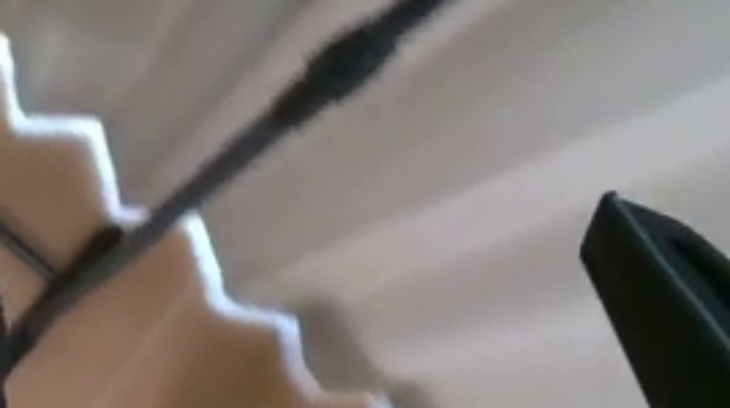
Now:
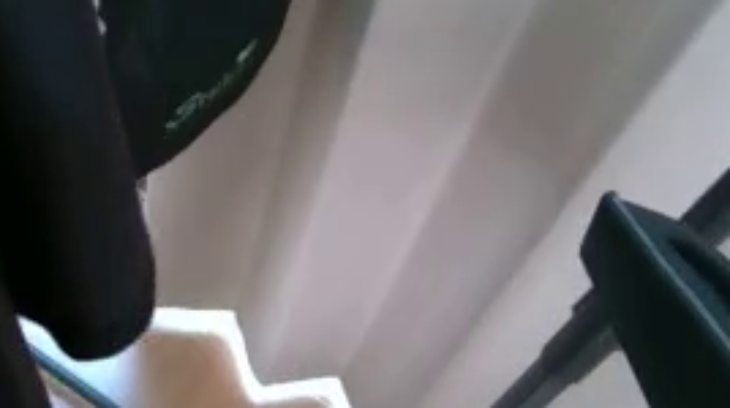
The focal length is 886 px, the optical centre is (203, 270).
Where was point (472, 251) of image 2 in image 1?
[246, 10]
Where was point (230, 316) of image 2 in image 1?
[4, 42]
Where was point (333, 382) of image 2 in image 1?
[95, 121]
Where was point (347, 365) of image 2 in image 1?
[112, 106]
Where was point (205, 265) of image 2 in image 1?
out of view
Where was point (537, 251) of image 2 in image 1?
[303, 20]
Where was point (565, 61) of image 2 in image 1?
out of view
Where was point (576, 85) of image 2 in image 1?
out of view
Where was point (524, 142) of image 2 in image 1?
out of view
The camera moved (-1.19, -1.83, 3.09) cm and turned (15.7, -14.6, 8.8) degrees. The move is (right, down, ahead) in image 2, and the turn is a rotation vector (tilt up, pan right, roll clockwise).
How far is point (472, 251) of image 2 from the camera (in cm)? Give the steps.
Match in image 1: (246, 10)
Lens distortion: small
Without the rotation = (246, 10) rotated by (-15.7, 14.6, -8.8) degrees = (451, 234)
Shift in x = 451 - 472 = -21 px
Pixels from centre = 451 - 203 = 248 px
Depth = (focal length * move right - pixels from centre * move ahead) / shift = (886 * (-1.19) - 248 * 3.09) / (-21) = (-1054.34 - 766.32) / (-21) = -1820.66 / (-21) = 86.7 cm
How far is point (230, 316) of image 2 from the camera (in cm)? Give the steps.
Match in image 1: (4, 42)
Lens distortion: small
Without the rotation = (4, 42) rotated by (-15.7, 14.6, -8.8) degrees = (223, 307)
Shift in y = 307 - 316 = -9 px, too small to triangulate
Depth ≈ 128.3 cm
